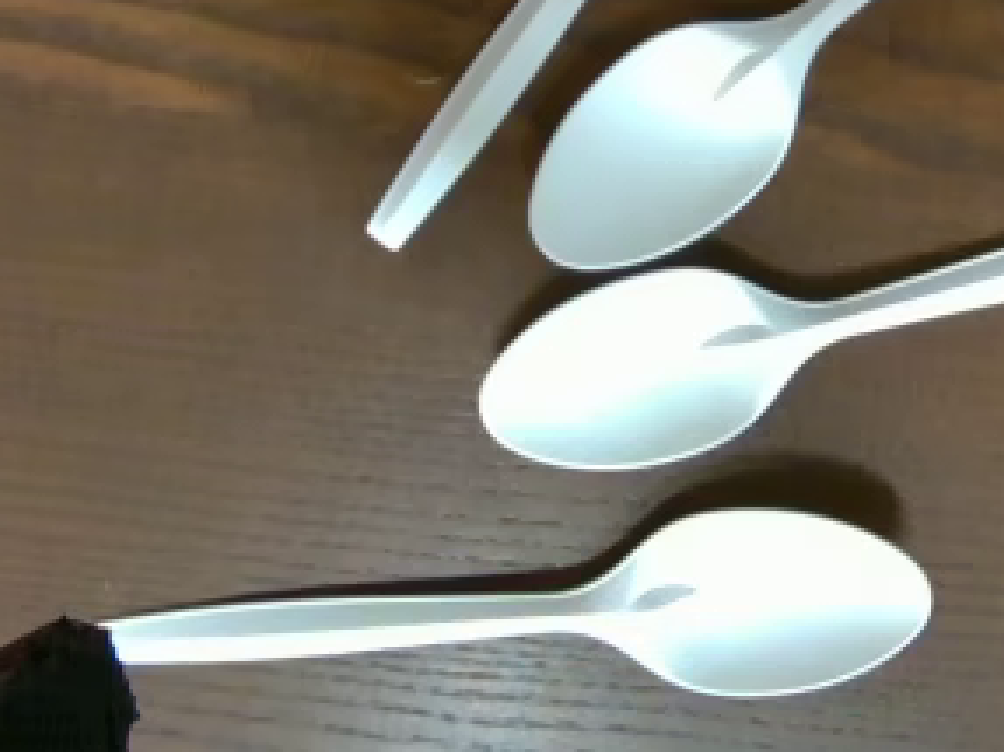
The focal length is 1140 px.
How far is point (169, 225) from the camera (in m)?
0.230
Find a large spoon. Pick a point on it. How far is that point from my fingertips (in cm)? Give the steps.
Where the fingertips would meet: pixel (635, 687), depth ≈ 9.5 cm
Large spoon: pixel (757, 603), depth ≈ 22.5 cm
Forward = object depth − fingertip depth = 22.5 − 9.5 = 13.0 cm
Right of the fingertips ≈ 2.3 cm
Down from the fingertips ≈ 2.9 cm
Distance = √(forward² + right² + down²) = √(13.0² + 2.3² + 2.9²) = 13.5 cm
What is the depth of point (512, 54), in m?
0.231
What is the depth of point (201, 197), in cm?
23.0
